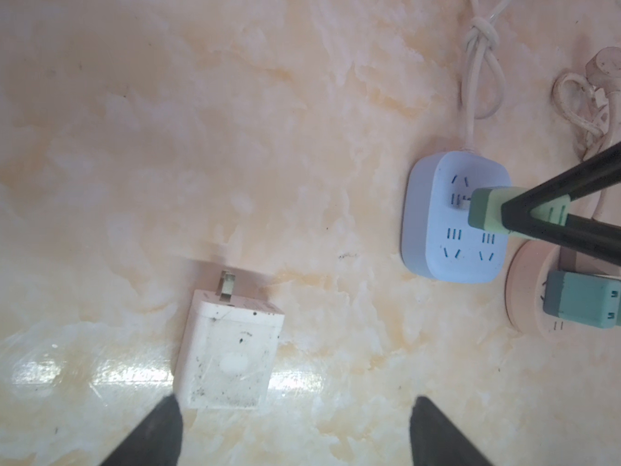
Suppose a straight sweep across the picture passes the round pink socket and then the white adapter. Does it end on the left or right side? left
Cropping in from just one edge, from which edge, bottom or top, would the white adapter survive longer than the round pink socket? top
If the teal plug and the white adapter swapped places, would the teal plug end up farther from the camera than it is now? no
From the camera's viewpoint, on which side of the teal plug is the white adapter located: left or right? left
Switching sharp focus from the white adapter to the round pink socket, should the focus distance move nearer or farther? farther
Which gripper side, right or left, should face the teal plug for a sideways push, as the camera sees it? right
